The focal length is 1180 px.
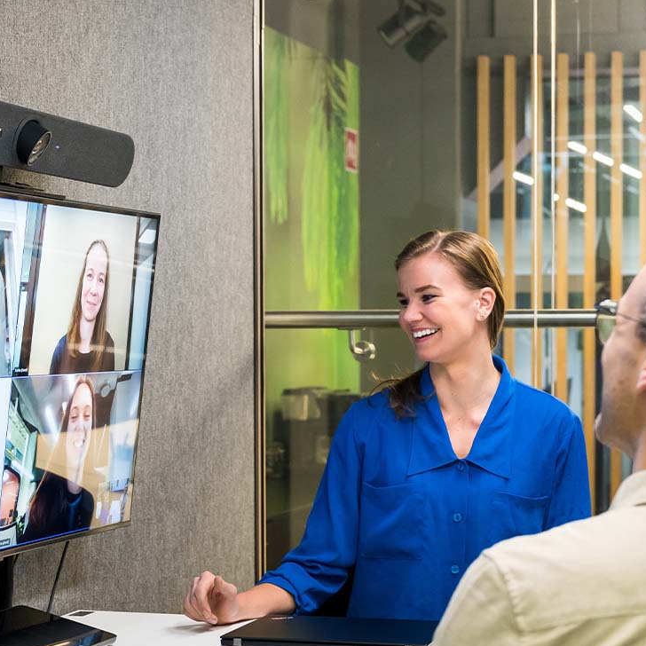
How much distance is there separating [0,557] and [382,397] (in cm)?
96

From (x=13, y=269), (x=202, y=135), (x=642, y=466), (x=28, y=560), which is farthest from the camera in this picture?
(x=202, y=135)

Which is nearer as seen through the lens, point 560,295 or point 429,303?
point 429,303

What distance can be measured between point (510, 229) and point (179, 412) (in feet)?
3.82

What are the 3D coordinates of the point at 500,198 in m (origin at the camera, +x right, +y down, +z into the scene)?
(0.54, -0.38, 3.59)

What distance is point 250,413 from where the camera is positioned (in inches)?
144

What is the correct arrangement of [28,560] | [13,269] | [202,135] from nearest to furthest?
[13,269]
[28,560]
[202,135]

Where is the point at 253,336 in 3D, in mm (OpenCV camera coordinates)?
(-217, 43, 3678)

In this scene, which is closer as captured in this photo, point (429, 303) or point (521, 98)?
point (429, 303)

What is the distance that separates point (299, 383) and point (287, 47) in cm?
106

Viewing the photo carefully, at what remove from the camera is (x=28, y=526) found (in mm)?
2210

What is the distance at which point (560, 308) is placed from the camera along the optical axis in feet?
11.6

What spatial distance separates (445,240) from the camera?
2.69 m

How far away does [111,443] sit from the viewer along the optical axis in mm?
2453

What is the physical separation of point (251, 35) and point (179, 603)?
1.72m

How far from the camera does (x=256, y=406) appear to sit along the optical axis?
146 inches

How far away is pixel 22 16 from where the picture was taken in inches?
95.8

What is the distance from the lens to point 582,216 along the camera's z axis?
3.54m

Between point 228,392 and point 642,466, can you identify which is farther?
point 228,392

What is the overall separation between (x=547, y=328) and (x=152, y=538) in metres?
1.34

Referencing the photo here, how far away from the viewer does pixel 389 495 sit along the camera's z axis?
8.42 ft

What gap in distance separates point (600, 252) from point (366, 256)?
705mm

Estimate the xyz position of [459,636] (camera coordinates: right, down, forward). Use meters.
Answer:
(0.12, 0.28, 1.04)
